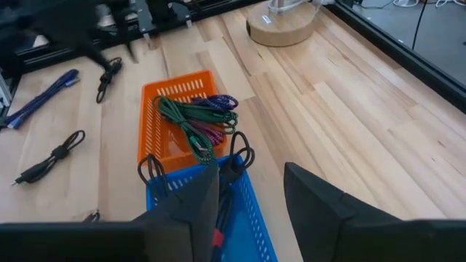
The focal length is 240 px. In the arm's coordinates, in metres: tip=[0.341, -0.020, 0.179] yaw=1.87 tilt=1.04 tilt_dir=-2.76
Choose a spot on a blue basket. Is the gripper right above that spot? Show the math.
Blue basket: at (246, 247)
Going straight down, the gripper lands at: (265, 245)
Gap right in the image ≈ -0.022 m
Gap up in the image ≈ 0.011 m
Image right, in the arm's axes = (cos(yaw), sin(yaw)) = (cos(1.87), sin(1.87)) = (-0.295, 0.956)
Image up, in the arm's axes = (-sin(yaw), cos(yaw)) = (-0.956, -0.295)
Move = gap right · image right + gap up · image up = -0.022 · (-0.295, 0.956) + 0.011 · (-0.956, -0.295) = (-0.004, -0.024) m
Target = tip + move = (0.341, -0.020) + (-0.004, -0.024) = (0.337, -0.044) m
Length of the move = √((-0.004)² + (-0.024)²) = 0.024 m
Lined up (within 0.02 m)? 0.024 ≥ 0.02, so no
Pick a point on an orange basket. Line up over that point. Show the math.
Orange basket: at (162, 142)
Going straight down, the gripper lands at: (265, 245)
Gap right in the image ≈ -0.144 m
Gap up in the image ≈ 0.161 m
Image right, in the arm's axes = (cos(yaw), sin(yaw)) = (cos(1.87), sin(1.87)) = (-0.295, 0.956)
Image up, in the arm's axes = (-sin(yaw), cos(yaw)) = (-0.956, -0.295)
Move = gap right · image right + gap up · image up = -0.144 · (-0.295, 0.956) + 0.161 · (-0.956, -0.295) = (-0.111, -0.185) m
Target = tip + move = (0.341, -0.020) + (-0.111, -0.185) = (0.230, -0.205) m
Length of the move = √((-0.111)² + (-0.185)²) = 0.216 m
Lined up before the move (within 0.02 m)? 0.216 ≥ 0.02, so no
